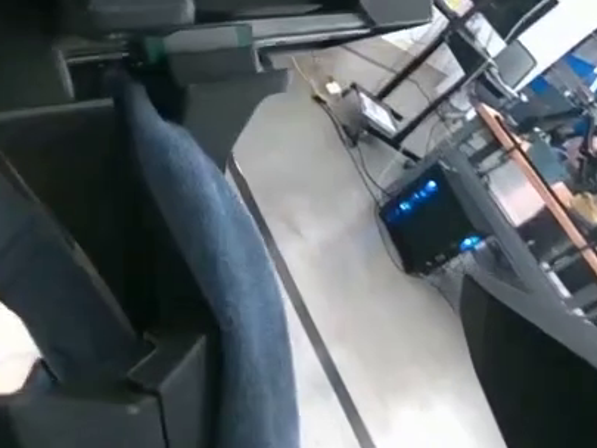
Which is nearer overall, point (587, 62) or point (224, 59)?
point (224, 59)

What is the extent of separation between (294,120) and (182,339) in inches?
114.67

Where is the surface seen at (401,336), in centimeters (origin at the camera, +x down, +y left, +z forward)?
(55.6, -51.3, 234.9)

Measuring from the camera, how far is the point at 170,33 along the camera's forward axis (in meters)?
0.10

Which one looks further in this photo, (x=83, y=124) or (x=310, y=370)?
(x=310, y=370)

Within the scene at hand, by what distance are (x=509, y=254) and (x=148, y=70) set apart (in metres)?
2.83

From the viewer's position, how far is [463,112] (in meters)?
3.25

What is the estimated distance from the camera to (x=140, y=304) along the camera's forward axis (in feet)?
0.36

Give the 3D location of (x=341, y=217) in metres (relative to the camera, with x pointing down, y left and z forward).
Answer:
(-0.038, -0.239, 2.616)

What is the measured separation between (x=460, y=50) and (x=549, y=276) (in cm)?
150.1

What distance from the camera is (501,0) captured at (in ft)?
9.35

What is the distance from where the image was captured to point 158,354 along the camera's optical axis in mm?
69

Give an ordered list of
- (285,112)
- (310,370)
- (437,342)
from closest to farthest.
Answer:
(310,370)
(437,342)
(285,112)

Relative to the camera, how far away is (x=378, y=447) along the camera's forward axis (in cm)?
180.6

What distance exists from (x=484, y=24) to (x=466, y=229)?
4.532 ft

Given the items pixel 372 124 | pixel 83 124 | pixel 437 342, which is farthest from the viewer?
pixel 372 124

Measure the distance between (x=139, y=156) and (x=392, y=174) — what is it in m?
3.35

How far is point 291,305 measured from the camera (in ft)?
6.35

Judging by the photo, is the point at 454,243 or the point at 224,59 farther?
the point at 454,243

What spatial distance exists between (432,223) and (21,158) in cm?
274.6

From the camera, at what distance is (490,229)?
102.62 inches

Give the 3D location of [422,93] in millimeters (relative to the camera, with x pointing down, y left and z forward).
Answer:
(-1202, -1145, 4305)

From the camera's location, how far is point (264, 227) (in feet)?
6.95
